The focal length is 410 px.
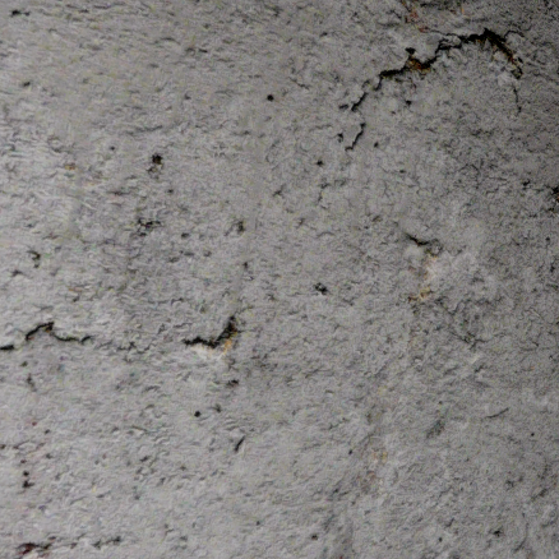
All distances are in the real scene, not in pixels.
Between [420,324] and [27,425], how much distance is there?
1533 millimetres

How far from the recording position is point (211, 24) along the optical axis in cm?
162

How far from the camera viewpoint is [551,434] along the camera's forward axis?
1.97m

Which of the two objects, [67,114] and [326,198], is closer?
[67,114]

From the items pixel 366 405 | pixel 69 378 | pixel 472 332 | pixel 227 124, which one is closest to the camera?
pixel 69 378

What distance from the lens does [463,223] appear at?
74.0 inches

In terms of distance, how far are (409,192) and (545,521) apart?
179 centimetres

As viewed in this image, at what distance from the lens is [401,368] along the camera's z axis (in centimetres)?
178

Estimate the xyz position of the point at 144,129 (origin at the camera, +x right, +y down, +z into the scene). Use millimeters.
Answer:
(-484, -554, 1556)

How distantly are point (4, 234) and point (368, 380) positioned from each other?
4.72 feet

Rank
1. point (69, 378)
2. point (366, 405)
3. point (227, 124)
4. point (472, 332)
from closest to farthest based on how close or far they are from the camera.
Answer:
point (69, 378), point (227, 124), point (366, 405), point (472, 332)

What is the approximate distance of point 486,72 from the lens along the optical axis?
6.36ft

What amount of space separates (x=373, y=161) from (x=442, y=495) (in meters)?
1.55

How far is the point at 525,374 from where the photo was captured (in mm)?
1941

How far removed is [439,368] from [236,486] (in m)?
1.00

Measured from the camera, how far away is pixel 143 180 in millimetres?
1551

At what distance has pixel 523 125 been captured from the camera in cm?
199

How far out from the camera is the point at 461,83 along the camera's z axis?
190cm

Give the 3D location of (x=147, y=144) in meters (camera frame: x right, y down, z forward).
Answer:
(-0.48, -0.50, 1.56)

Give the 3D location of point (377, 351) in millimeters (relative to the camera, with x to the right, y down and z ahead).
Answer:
(434, 313, 1752)

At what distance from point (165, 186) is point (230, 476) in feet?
3.67

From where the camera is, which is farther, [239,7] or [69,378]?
[239,7]

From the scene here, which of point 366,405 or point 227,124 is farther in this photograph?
point 366,405
